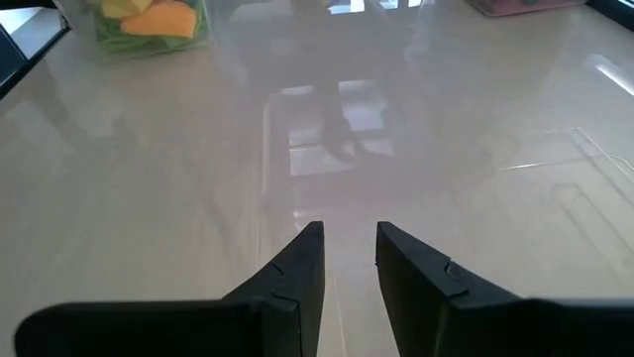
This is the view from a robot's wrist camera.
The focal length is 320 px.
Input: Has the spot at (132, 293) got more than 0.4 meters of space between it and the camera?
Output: No.
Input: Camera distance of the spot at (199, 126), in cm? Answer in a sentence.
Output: The distance from the camera to the spot at (199, 126) is 30.2 centimeters.
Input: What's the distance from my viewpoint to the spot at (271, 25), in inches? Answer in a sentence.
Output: In camera coordinates, the spot at (271, 25) has a depth of 17.4 inches.
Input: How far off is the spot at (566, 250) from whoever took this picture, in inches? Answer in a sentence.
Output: The estimated depth of the spot at (566, 250) from the camera is 7.9 inches.
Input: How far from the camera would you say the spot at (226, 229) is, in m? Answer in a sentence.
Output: In camera coordinates, the spot at (226, 229) has a depth of 0.223 meters.
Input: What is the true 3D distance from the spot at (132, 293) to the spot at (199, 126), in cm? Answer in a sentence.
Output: Measured point to point, the spot at (132, 293) and the spot at (199, 126) are 15.9 centimeters apart.
